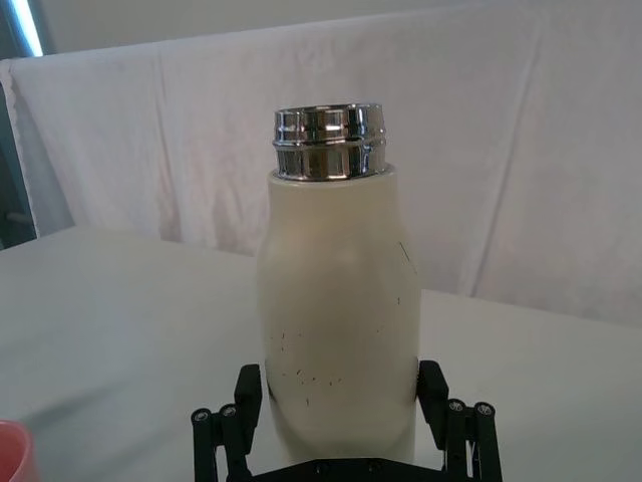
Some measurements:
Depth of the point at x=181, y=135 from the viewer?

25 inches

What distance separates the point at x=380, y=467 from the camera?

5 inches

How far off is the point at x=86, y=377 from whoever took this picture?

14 inches

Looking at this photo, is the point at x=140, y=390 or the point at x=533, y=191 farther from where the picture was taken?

the point at x=533, y=191

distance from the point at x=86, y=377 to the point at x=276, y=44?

17 inches

